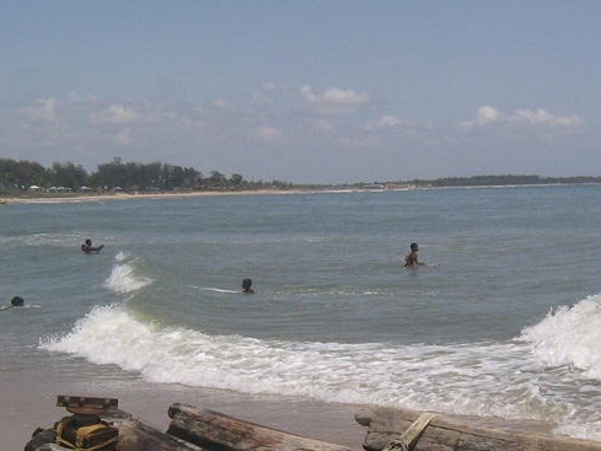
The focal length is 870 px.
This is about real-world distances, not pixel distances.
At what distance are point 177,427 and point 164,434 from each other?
9 cm

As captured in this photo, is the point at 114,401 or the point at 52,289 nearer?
the point at 114,401

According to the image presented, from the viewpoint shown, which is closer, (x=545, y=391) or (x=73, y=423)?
(x=73, y=423)

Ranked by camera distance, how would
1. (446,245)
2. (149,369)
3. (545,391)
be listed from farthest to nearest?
1. (446,245)
2. (149,369)
3. (545,391)

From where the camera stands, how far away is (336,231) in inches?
1753

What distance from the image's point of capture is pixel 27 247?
34.6 m

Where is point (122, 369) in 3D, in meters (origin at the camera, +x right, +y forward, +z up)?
(-2.29, 11.03, -1.85)

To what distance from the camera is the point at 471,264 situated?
24.5 metres

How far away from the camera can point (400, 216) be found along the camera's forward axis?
61174 mm

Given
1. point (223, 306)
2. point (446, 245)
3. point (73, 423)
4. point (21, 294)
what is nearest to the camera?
point (73, 423)

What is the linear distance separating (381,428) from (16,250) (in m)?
31.2

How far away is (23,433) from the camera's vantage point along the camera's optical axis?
7.47 metres

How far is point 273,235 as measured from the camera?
4290cm

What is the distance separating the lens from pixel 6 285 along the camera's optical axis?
853 inches

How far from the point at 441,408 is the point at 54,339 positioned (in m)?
6.92

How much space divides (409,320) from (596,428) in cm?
659

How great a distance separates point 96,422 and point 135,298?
1141cm

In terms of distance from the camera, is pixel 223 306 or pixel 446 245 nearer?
pixel 223 306

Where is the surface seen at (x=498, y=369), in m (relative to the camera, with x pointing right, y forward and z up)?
(2.31, 10.30, -1.69)

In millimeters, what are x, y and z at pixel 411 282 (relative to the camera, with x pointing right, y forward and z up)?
(2586, 20539, -1331)

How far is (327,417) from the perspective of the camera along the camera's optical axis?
827cm

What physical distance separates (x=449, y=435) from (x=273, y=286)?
15.6m

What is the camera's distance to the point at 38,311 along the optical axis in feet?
54.5
